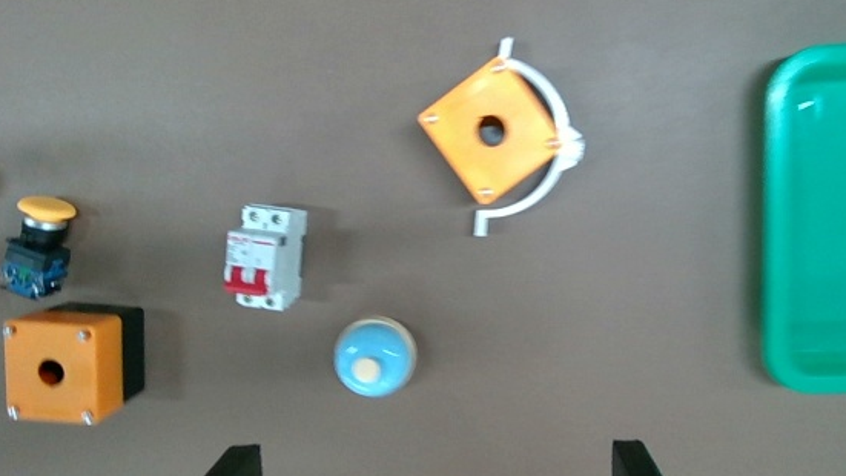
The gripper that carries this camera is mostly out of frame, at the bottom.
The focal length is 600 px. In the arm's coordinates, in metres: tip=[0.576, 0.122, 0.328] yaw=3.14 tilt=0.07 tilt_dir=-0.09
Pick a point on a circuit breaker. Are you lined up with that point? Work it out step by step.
Circuit breaker: at (263, 264)
Where the gripper would land: (487, 266)
Gap right in the picture ≈ -0.158 m
Gap up in the picture ≈ 0.014 m
Picture right, in the arm's axes = (cos(yaw), sin(yaw)) = (cos(3.14), sin(3.14)) = (-1.000, 0.002)
Picture up, in the arm's axes = (-sin(yaw), cos(yaw)) = (-0.002, -1.000)
Move = gap right × picture right + gap up × picture up = -0.158 × (-1.000, 0.002) + 0.014 × (-0.002, -1.000) = (0.158, -0.014) m
Target = tip + move = (0.576, 0.122) + (0.158, -0.014) = (0.734, 0.108) m
Distance to move = √(0.158² + (-0.014)²) = 0.159 m
Lined up (within 0.02 m)? 0.159 ≥ 0.02, so no
